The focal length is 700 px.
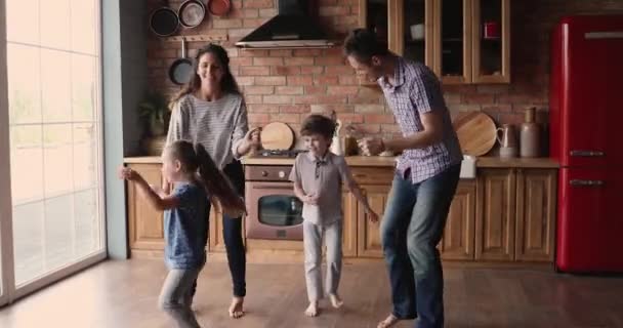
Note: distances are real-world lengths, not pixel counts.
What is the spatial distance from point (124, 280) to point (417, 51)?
2516 mm

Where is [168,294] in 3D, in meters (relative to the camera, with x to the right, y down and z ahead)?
(-0.56, 0.51, 2.77)

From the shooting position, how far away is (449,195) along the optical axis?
2992mm

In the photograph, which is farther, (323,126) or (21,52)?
(21,52)

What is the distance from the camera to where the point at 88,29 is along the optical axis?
16.1 ft

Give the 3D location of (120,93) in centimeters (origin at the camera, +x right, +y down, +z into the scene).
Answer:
(-137, -50, 503)

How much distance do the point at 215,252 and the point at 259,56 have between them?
4.97 ft

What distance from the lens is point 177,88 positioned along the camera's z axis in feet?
18.0

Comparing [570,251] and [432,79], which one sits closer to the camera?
[432,79]

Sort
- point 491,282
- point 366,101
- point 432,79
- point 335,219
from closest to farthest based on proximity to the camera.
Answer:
1. point 432,79
2. point 335,219
3. point 491,282
4. point 366,101

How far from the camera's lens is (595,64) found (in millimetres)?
4391

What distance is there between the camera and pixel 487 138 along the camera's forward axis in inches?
200

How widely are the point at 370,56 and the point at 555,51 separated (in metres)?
2.31

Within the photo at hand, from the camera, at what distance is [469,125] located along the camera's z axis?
5102 millimetres

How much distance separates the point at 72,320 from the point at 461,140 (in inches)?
115

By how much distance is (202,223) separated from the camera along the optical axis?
2.93 metres

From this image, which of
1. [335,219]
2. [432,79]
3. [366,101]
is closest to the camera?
[432,79]

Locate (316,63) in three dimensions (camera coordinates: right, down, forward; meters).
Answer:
(0.03, -0.76, 5.27)

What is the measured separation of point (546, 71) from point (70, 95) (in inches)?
130

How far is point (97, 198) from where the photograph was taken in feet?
16.5

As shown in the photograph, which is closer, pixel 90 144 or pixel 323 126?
pixel 323 126

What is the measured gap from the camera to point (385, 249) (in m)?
3.23

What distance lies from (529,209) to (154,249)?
262 cm
